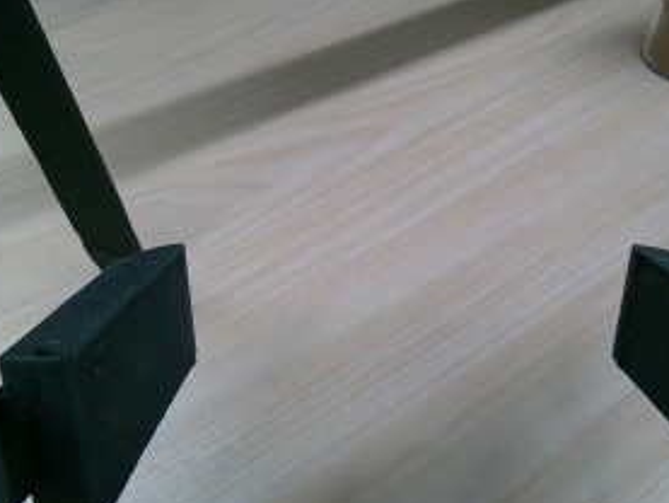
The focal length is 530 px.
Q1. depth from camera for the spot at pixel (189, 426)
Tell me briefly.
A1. 13.9 centimetres from the camera.

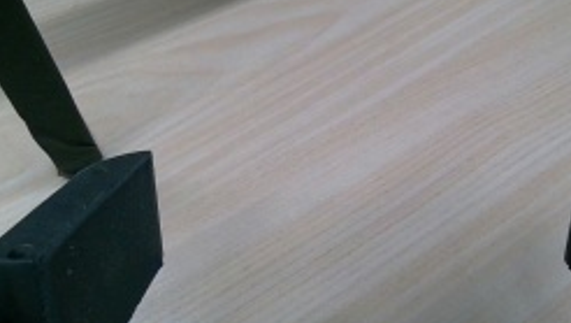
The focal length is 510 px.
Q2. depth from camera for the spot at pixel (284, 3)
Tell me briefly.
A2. 23.1 centimetres from the camera.

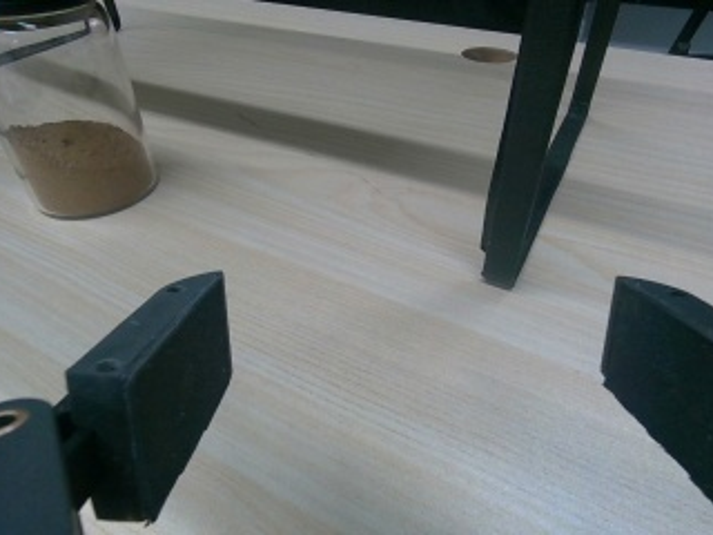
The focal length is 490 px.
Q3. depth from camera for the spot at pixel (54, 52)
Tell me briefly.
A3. 25.4 centimetres from the camera.

